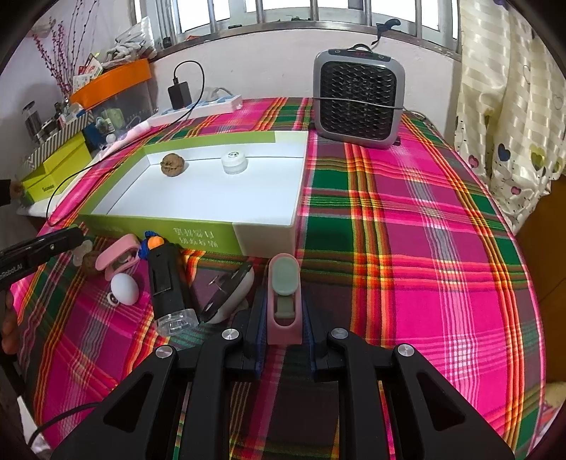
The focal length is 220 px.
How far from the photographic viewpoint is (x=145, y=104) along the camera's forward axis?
49.7 centimetres

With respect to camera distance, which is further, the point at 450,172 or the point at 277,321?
the point at 450,172

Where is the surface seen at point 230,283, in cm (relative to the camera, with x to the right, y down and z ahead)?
(-2.9, 2.6, 11.8)

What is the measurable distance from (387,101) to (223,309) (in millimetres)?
270

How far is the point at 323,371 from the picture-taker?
6.5 cm

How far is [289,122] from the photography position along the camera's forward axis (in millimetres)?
333

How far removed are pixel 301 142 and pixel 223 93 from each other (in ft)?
1.279

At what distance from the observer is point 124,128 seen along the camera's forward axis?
45.5 cm

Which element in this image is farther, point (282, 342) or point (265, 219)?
point (265, 219)

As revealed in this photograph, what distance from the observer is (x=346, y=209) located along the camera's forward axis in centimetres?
18.4

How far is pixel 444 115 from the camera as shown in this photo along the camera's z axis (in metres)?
0.424

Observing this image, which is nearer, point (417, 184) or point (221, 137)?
point (417, 184)

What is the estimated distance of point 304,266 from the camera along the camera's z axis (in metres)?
0.150

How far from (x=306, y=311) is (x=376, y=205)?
0.133 m

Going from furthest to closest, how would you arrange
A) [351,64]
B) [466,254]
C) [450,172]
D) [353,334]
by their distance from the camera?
[450,172]
[351,64]
[466,254]
[353,334]

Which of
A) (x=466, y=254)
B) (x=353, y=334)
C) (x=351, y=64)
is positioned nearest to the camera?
(x=353, y=334)

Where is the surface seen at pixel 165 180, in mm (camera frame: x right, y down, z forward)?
(-147, -71, 241)

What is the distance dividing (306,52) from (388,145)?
393 millimetres

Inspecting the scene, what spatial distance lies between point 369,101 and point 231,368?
0.282 meters

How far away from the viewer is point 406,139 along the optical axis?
290 mm

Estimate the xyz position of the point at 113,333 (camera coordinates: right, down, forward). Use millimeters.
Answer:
(-130, 75, 118)

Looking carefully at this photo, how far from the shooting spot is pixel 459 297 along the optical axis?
11.9 cm

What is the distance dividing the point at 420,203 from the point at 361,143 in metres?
0.119
